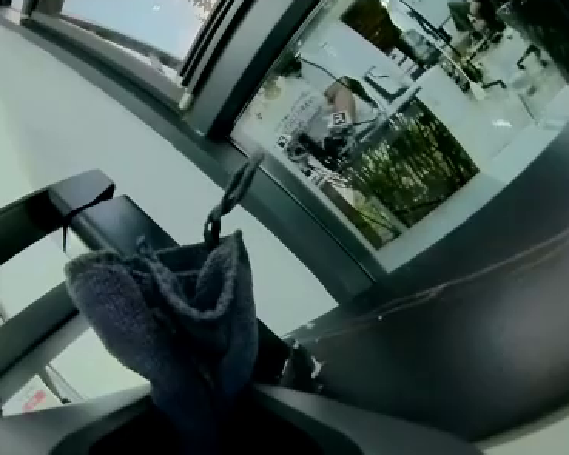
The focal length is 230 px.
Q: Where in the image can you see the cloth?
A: (185, 327)
